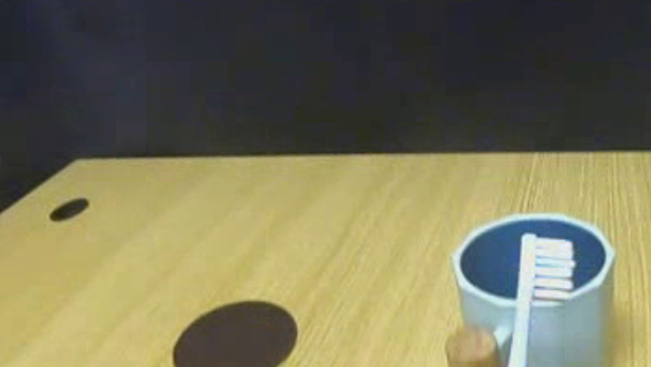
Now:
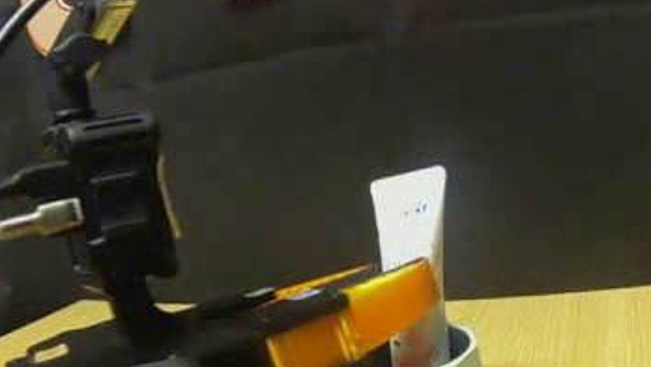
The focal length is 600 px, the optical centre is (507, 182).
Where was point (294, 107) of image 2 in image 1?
out of view
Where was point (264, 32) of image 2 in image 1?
out of view
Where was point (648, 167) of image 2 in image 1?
out of view
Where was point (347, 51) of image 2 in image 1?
out of view
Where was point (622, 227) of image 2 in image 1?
out of view
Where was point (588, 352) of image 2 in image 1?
out of view
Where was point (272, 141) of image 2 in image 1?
out of view
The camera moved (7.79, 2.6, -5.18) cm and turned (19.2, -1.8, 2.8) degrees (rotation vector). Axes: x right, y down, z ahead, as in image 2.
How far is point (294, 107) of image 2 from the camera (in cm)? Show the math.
In image 1: out of view, so can't triangulate
Depth ≈ 55.3 cm
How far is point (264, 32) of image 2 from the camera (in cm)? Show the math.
In image 1: out of view, so can't triangulate
Depth ≈ 53.0 cm
